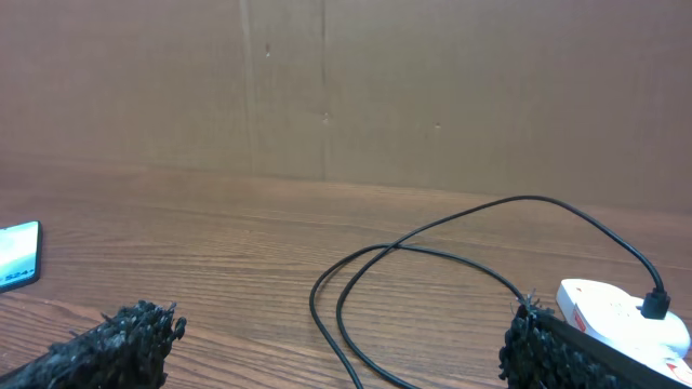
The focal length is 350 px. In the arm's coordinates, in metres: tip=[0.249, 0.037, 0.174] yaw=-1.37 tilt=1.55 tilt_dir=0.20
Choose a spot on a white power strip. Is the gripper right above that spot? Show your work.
White power strip: pixel (599, 308)
Where the gripper would land: below the image
Gap right in the image ~ 0.212 m
Gap up in the image ~ 0.150 m
Image right, in the arm's axes = (cos(yaw), sin(yaw)) = (cos(-1.37), sin(-1.37)) = (0.199, -0.980)
Image up, in the arm's axes = (-sin(yaw), cos(yaw)) = (0.980, 0.199)
Move = gap right * image right + gap up * image up = 0.212 * (0.199, -0.980) + 0.150 * (0.980, 0.199) = (0.189, -0.178) m
New position = tip + move = (0.249, 0.037) + (0.189, -0.178) = (0.438, -0.141) m
Distance to move = sqrt(0.189**2 + (-0.178)**2) = 0.260 m
Lined up (within 0.02 m)? 0.260 >= 0.02, so no
